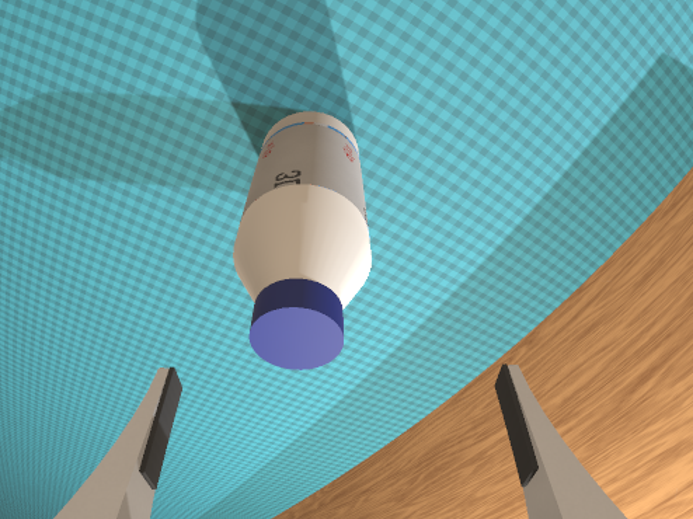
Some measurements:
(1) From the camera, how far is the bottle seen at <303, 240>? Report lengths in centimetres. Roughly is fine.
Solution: Around 15 centimetres.
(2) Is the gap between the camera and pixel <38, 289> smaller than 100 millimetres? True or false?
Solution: False.
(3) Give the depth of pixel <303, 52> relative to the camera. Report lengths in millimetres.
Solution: Around 209 millimetres.
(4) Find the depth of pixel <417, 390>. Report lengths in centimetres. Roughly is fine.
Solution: Around 38 centimetres.
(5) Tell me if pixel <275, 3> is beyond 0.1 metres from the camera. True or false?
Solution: True.
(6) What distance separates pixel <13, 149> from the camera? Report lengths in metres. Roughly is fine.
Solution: Around 0.23 metres.
